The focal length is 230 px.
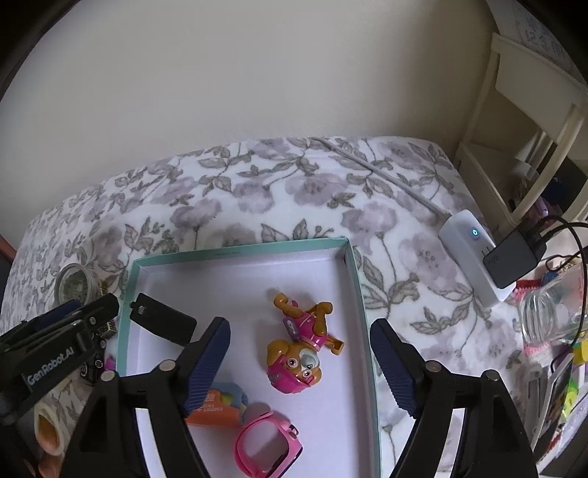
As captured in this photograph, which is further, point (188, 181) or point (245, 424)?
point (188, 181)

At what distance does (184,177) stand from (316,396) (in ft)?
1.11

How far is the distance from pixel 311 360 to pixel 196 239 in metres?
0.19

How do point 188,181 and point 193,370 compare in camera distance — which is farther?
point 188,181

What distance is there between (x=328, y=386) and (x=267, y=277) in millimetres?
115

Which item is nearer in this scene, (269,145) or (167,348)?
(167,348)

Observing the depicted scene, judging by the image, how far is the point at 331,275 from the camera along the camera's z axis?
21.5 centimetres

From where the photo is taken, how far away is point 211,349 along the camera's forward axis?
0.274 ft

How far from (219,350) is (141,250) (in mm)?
233

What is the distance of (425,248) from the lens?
0.746ft

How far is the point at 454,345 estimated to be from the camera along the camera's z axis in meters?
0.17

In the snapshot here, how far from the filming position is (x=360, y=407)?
15.5 centimetres

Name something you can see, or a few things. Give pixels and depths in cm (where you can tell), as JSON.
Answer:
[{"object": "pink watch", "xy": [268, 445], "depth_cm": 14.2}, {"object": "white power strip", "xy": [474, 253], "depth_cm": 19.1}, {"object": "teal-rimmed white tray", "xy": [238, 252], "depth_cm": 21.0}, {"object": "black charger plug", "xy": [513, 259]}, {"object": "glass jar", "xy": [551, 312]}]

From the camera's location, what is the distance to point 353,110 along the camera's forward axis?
1.020 ft

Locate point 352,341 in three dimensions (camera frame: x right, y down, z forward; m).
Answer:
(0.047, 0.071, 0.183)

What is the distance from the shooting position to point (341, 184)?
0.904 ft

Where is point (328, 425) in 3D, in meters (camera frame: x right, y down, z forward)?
(0.025, 0.138, 0.150)

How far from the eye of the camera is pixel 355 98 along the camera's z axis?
11.55 inches
